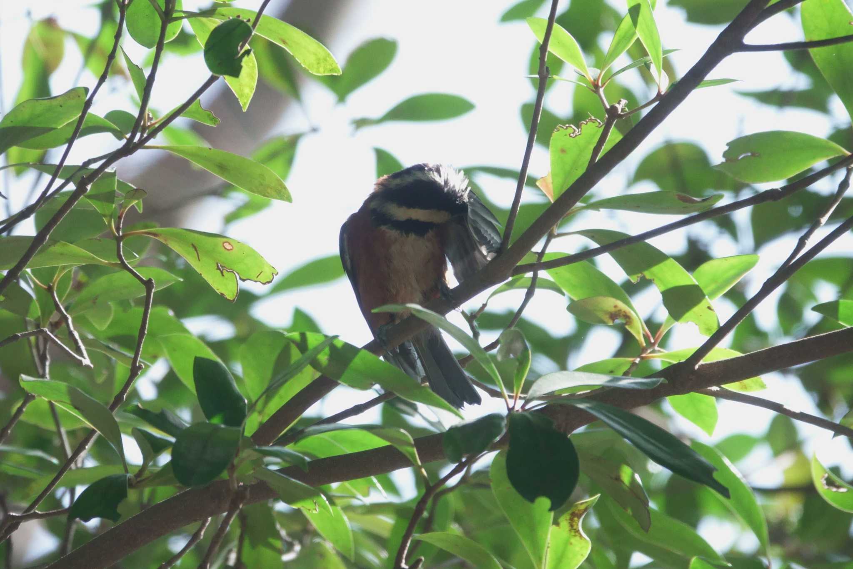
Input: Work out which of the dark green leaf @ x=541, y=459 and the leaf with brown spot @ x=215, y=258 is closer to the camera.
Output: Should be the dark green leaf.
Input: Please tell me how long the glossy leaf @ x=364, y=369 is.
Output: About 0.081 meters.
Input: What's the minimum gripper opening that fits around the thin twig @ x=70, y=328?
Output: 0.003 meters or so.
